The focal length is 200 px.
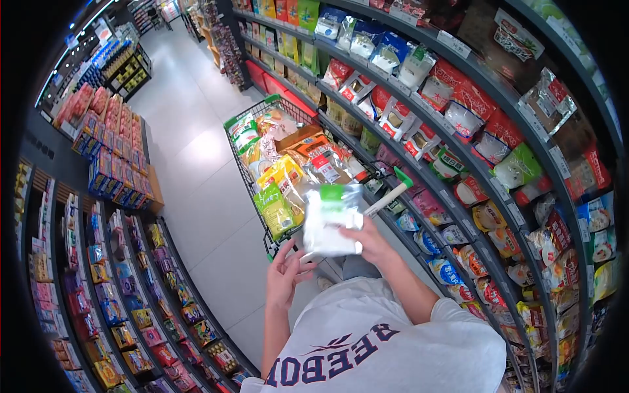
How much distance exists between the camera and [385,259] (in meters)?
0.418

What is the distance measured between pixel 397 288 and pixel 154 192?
2.211 m

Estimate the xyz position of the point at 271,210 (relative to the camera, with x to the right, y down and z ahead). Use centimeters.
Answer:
(-18.2, 1.9, 71.3)

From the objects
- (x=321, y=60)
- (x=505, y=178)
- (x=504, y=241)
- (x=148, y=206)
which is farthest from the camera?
(x=148, y=206)

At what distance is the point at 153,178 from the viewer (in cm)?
163.7

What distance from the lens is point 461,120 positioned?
517 mm

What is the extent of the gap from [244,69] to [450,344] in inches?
96.98

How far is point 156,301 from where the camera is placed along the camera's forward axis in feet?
3.014

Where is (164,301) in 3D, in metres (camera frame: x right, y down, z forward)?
(-1.084, 0.666, 0.951)

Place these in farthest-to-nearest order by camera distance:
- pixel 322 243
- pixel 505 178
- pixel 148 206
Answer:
1. pixel 148 206
2. pixel 505 178
3. pixel 322 243

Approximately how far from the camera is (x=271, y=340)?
0.365 meters

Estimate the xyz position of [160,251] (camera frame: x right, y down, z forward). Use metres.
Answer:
(-1.324, 0.381, 1.229)

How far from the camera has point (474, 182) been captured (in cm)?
69.0

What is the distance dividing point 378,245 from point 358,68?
2.490ft

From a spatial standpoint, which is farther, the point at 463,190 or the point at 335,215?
the point at 463,190

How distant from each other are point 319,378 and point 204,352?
1354 millimetres

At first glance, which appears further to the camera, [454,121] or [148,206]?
[148,206]

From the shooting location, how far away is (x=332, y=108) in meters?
1.183

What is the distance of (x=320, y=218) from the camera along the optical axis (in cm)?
45.5

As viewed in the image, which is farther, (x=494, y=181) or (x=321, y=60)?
(x=321, y=60)

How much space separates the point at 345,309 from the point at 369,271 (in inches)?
9.29

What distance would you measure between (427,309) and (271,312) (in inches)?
13.20

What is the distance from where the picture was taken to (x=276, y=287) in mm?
391
